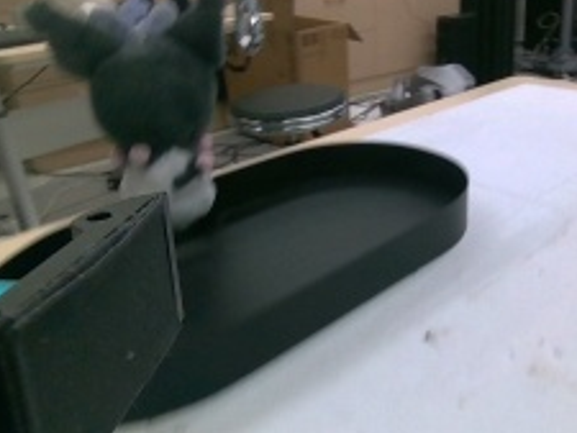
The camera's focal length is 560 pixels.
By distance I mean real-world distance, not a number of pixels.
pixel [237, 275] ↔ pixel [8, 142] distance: 158.3 centimeters
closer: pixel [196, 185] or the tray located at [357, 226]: pixel [196, 185]
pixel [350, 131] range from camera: 61.4 centimeters
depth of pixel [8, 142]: 171.1 centimeters
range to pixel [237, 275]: 33.5 centimeters
